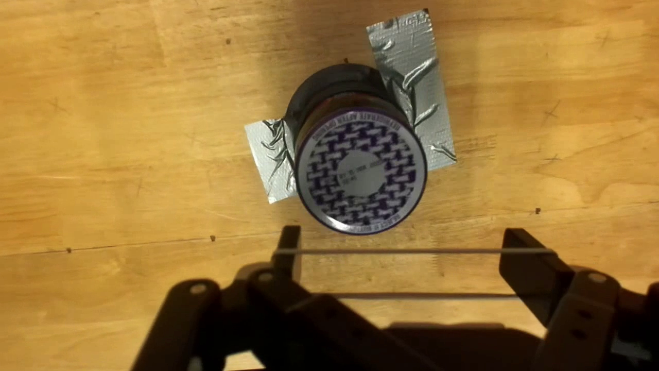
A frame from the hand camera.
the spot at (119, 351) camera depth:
39.2 cm
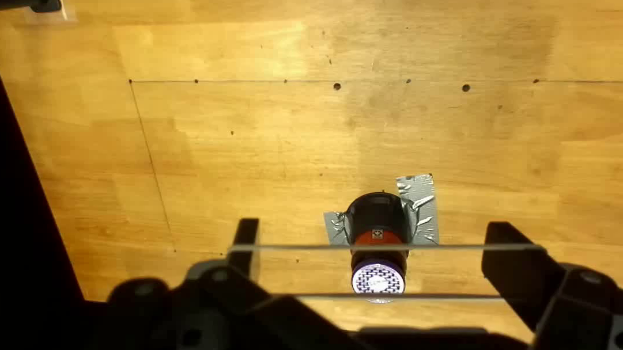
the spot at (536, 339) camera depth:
8.7 cm
